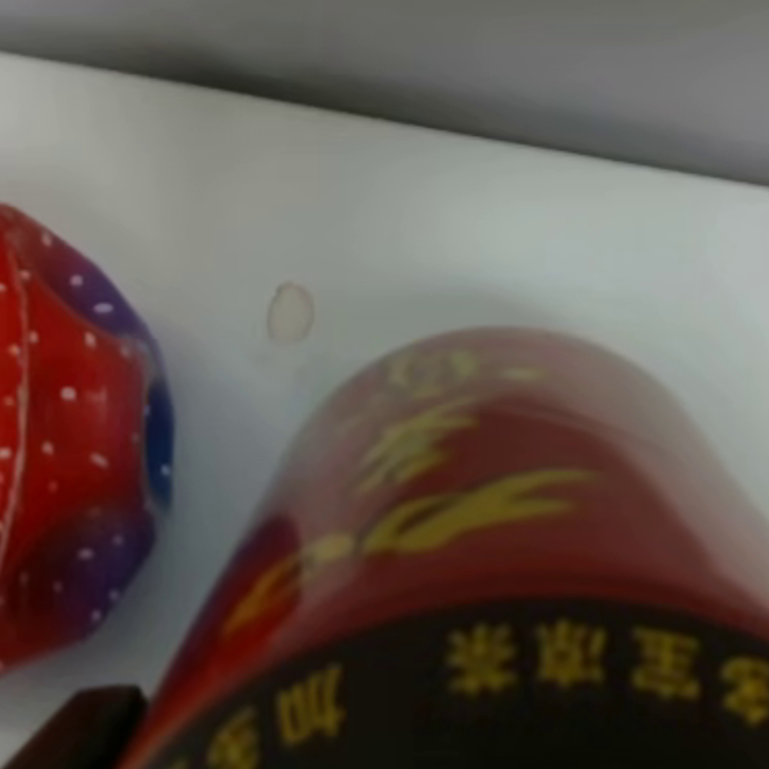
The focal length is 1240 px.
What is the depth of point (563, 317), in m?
0.22
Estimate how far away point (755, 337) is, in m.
0.22
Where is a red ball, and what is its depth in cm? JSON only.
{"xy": [1, 459], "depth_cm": 14.0}
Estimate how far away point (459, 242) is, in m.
0.22
